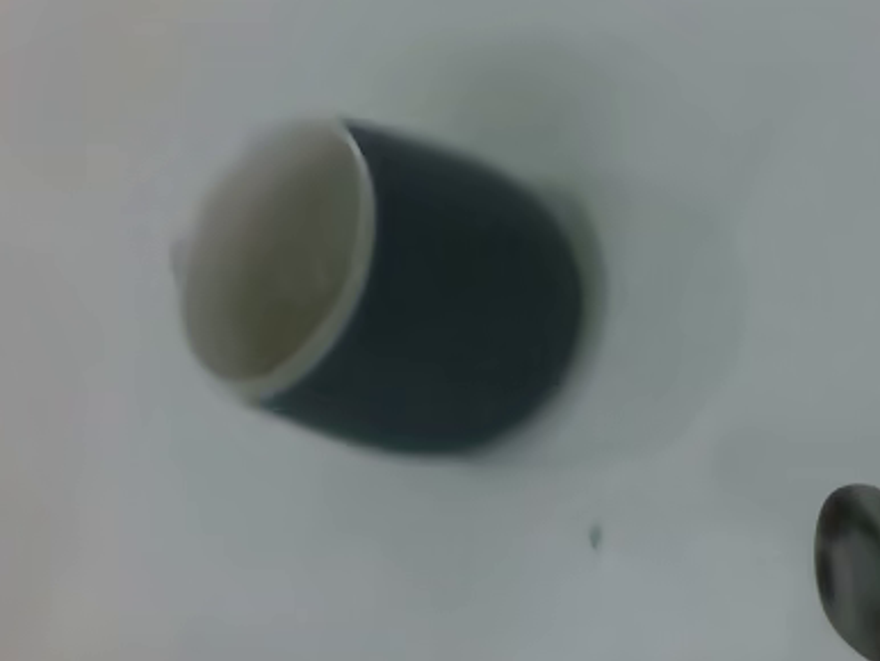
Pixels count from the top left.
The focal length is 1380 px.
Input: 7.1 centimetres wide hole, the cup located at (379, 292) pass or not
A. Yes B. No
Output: B. No
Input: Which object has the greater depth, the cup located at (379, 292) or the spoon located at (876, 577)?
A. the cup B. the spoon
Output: A. the cup
